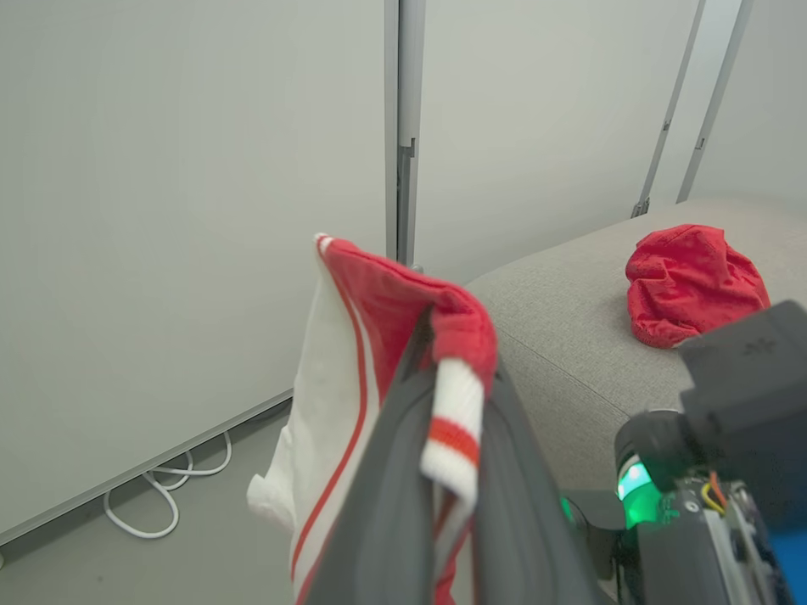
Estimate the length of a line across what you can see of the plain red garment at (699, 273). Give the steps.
Real size ≈ 15.2 cm
Opposite edges: (628, 303), (743, 255)
Apparent size = sqrt((743 - 628)^2 + (303 - 255)^2) = 125 px
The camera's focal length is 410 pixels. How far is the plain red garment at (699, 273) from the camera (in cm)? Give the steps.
Depth = focal length * real size / apparent size = 410 * 15.2 / 125 = 49.9 cm
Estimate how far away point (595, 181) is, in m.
1.244
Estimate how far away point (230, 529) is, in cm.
61.2
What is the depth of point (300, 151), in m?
0.599
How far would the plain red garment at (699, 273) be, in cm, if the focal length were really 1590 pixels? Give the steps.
Depth = focal length * real size / apparent size = 1590 * 15.2 / 125 = 193.3 cm
